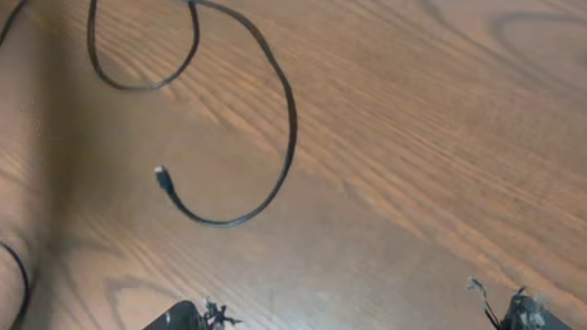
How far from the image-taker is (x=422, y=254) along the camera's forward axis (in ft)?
1.58

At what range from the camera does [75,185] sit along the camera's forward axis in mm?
632

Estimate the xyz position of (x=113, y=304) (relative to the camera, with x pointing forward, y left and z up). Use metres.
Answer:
(0.567, 0.193, -0.152)

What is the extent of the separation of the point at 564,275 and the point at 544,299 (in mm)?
30

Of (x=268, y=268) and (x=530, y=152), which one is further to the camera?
(x=268, y=268)

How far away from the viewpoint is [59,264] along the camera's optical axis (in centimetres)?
60.4

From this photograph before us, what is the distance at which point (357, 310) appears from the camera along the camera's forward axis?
48.5cm

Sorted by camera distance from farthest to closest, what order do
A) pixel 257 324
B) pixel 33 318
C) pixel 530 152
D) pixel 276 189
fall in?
pixel 33 318 → pixel 276 189 → pixel 257 324 → pixel 530 152

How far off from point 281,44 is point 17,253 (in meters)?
0.40

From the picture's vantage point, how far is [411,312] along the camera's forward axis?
1.538ft

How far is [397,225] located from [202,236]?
21.3 centimetres

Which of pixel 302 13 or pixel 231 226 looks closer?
pixel 231 226

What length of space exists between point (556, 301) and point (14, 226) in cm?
61.1

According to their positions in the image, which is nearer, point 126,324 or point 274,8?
point 126,324

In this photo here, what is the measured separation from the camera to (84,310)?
1.888 ft

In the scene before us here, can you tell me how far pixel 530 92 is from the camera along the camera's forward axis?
49.8 centimetres

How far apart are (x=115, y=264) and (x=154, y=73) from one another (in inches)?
9.29

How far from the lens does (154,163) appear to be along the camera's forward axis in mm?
608

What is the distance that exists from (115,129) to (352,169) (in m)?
0.30

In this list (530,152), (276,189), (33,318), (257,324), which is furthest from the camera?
(33,318)

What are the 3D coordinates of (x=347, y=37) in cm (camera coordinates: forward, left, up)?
(58.2, -6.4, 14.8)

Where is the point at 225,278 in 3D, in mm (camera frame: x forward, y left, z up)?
(536, 70, -119)

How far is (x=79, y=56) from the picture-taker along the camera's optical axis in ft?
2.28
